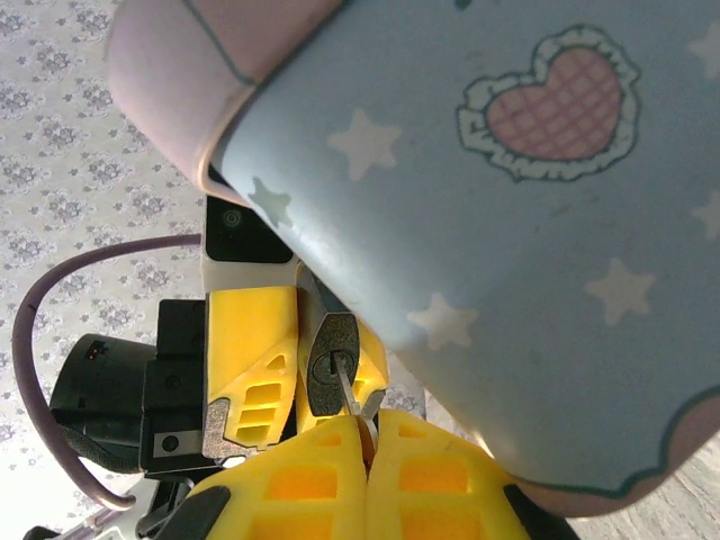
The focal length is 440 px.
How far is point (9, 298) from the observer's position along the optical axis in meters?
0.688

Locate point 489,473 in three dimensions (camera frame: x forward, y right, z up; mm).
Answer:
(66, 20, -31)

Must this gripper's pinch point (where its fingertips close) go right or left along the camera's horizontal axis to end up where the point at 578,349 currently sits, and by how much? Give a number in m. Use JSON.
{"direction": "right", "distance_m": 0.021}

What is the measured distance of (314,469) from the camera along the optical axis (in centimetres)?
7.1

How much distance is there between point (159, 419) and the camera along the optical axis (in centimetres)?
17.4

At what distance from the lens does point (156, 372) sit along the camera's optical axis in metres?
0.176

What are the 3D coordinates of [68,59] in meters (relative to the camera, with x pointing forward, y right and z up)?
(0.683, -0.461, 0.332)

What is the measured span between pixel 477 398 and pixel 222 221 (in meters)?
0.174

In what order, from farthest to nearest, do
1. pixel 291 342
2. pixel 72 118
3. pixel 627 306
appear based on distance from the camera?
pixel 72 118
pixel 291 342
pixel 627 306

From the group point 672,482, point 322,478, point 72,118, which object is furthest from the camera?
point 72,118

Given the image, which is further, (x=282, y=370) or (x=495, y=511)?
(x=282, y=370)

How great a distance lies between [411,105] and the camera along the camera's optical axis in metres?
0.045

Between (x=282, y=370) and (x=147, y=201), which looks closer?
(x=282, y=370)

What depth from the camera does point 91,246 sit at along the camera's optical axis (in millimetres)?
692

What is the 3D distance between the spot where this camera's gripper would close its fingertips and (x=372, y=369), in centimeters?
4.1

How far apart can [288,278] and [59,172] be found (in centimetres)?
67.0

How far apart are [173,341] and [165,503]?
163mm

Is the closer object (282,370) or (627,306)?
(627,306)

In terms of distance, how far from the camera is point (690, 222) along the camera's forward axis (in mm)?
41

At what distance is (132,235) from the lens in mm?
697

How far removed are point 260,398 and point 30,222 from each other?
749mm

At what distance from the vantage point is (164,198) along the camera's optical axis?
0.698m

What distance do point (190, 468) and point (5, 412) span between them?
73.1 cm

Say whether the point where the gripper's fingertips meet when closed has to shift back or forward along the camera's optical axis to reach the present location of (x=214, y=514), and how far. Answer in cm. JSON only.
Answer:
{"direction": "back", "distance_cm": 3.6}

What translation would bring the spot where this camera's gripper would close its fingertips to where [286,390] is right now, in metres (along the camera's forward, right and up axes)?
(0.039, -0.024, -0.001)

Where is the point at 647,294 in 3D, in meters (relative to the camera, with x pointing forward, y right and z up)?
(0.042, 0.028, -0.002)

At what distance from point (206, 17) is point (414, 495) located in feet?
0.214
